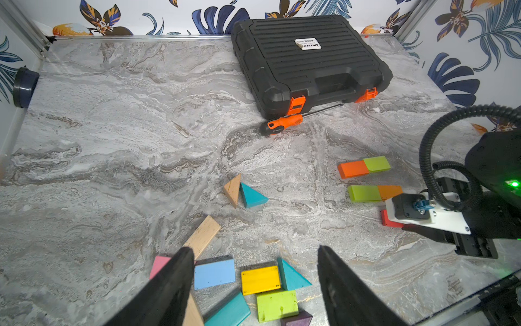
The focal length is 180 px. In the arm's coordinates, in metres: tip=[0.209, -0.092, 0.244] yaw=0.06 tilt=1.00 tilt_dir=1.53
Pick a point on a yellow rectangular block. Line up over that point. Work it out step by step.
Yellow rectangular block: at (260, 279)
Where the gripper would land: (235, 262)
Offset right in the image ≈ 0.040 m
Offset up in the image ≈ -0.021 m
Image right, in the arm's axes = (cos(yaw), sin(yaw)) = (cos(0.06), sin(0.06)) = (0.998, 0.060)
Image up, in the arm's axes = (-sin(yaw), cos(yaw)) = (-0.060, 0.998)
Move = offset right × image right + offset up × image up = 0.040 × (0.998, 0.060) + (-0.021) × (-0.060, 0.998) = (0.041, -0.019) m
Target = tip + move = (0.209, -0.092) + (0.041, -0.019) = (0.250, -0.111) m
Distance to move = √(0.041² + (-0.019)²) = 0.045 m
Lined up to begin with (within 0.02 m)? 0.045 ≥ 0.02, so no
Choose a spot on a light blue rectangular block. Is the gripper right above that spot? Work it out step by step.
Light blue rectangular block: at (213, 274)
Where the gripper would land: (235, 262)
Offset right in the image ≈ -0.032 m
Offset up in the image ≈ -0.014 m
Image right, in the arm's axes = (cos(yaw), sin(yaw)) = (cos(0.06), sin(0.06)) = (0.998, 0.060)
Image up, in the arm's axes = (-sin(yaw), cos(yaw)) = (-0.060, 0.998)
Move = offset right × image right + offset up × image up = -0.032 × (0.998, 0.060) + (-0.014) × (-0.060, 0.998) = (-0.031, -0.016) m
Target = tip + move = (0.209, -0.092) + (-0.031, -0.016) = (0.178, -0.108) m
Distance to move = √((-0.031)² + (-0.016)²) = 0.035 m
Lined up (within 0.02 m)? 0.035 ≥ 0.02, so no
